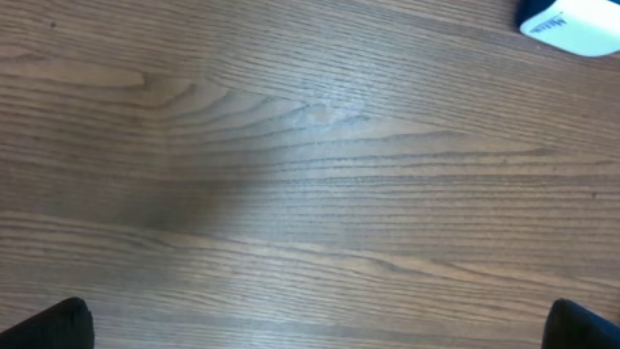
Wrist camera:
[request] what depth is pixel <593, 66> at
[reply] It's roughly 39.9 centimeters from the lens.
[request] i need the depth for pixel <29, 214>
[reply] Somewhere near 33.5 centimeters.
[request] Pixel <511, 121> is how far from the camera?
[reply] The depth is 39.2 centimeters.
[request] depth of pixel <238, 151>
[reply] 35.6 centimeters, roughly.
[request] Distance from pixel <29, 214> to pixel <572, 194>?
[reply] About 48.4 centimeters apart.
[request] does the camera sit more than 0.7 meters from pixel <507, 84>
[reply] nope
